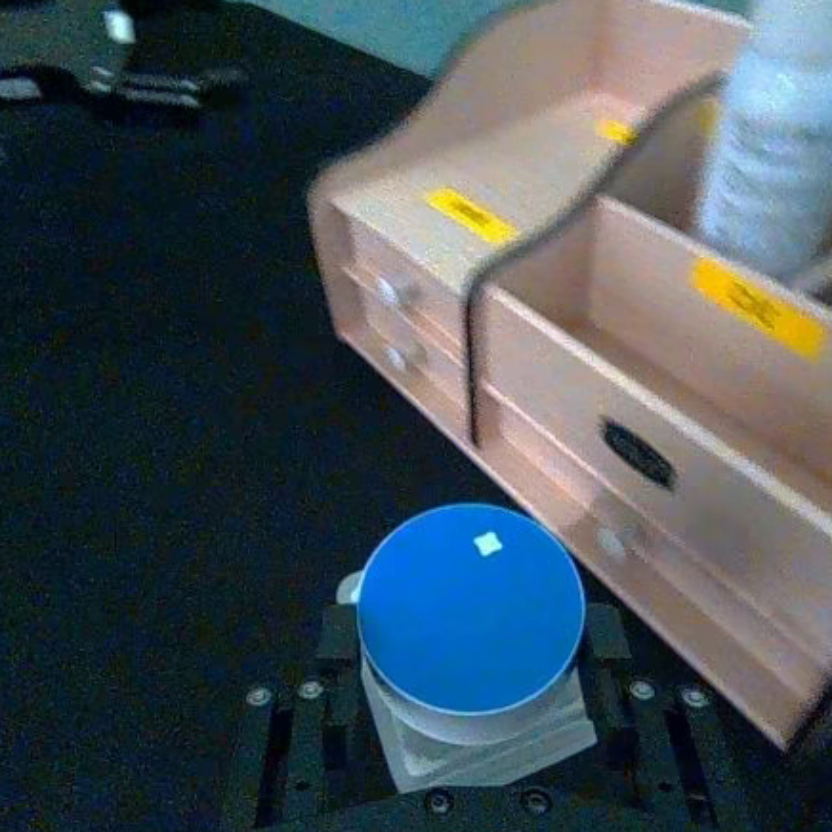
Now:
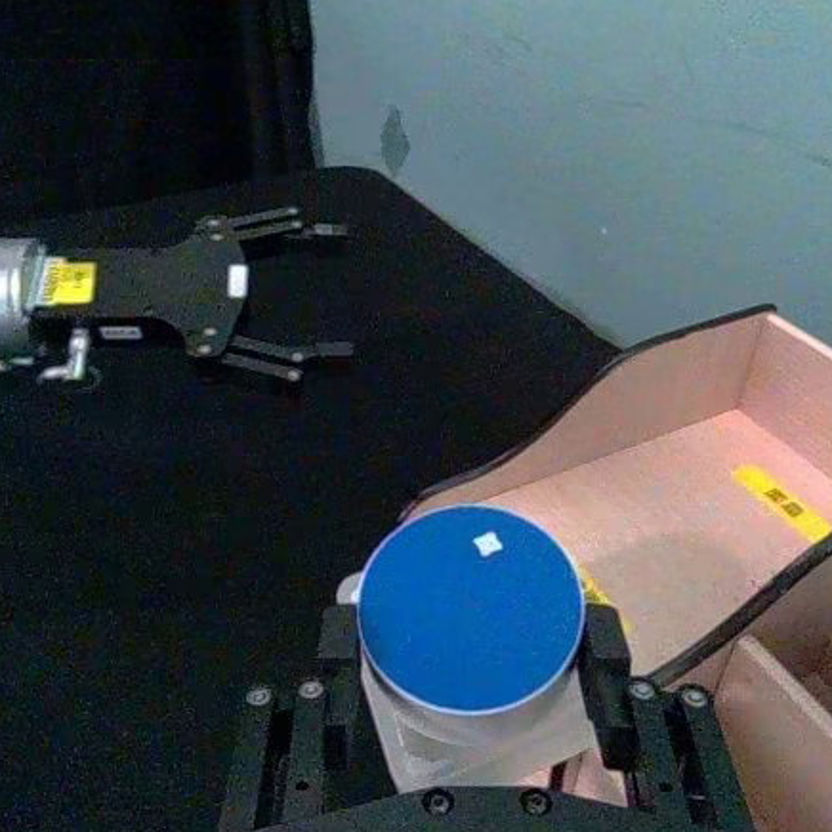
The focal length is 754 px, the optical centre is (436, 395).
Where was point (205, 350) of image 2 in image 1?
[97, 85]
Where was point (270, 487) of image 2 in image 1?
[193, 252]
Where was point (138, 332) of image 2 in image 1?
[33, 88]
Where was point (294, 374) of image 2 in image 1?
[192, 101]
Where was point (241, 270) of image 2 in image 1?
[120, 17]
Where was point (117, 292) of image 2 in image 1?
[3, 48]
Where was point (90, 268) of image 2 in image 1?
out of view
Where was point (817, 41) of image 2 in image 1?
out of view
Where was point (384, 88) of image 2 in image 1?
out of view
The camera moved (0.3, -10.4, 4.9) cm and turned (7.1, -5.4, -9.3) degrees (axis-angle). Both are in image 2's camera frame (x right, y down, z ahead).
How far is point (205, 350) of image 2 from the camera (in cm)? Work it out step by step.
In image 1: (97, 85)
Lens distortion: small
Without the rotation = (97, 85) rotated by (-7.1, 5.4, 9.3) degrees = (234, 157)
Disparity in y = 157 - 350 = -193 px
Pixels from centre = 157 - 395 = -238 px
Depth = (focal length * move down - pixels from centre * move ahead) / disparity = (754 * (-10.4) - (-238) * 4.9) / (-193) = (-7841.6 - (-1166.2)) / (-193) = -6675.4 / (-193) = 34.6 cm
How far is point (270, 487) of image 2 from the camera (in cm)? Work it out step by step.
In image 1: (193, 252)
Lens distortion: small
Without the rotation = (193, 252) rotated by (-7.1, 5.4, 9.3) degrees = (290, 319)
Disparity in y = 319 - 487 = -168 px
Pixels from centre = 319 - 395 = -76 px
Depth = (focal length * move down - pixels from centre * move ahead) / disparity = (754 * (-10.4) - (-76) * 4.9) / (-168) = (-7841.6 - (-372.4)) / (-168) = -7469.2 / (-168) = 44.5 cm
